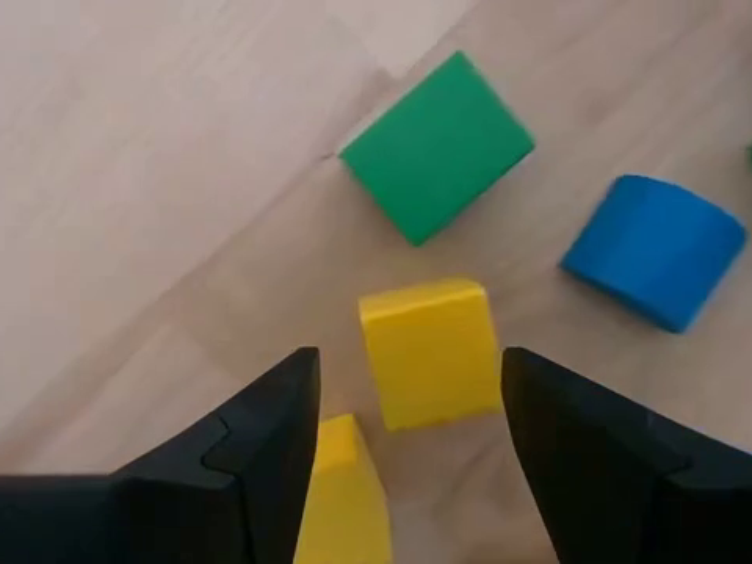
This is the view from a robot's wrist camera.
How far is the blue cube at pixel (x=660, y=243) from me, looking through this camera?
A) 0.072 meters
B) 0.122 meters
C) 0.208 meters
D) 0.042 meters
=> B
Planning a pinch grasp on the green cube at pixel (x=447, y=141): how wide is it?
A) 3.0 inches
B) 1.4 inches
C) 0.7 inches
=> B
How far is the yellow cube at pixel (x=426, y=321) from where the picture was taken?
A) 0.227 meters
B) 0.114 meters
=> B
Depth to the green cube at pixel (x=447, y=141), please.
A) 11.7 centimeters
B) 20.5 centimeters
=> A
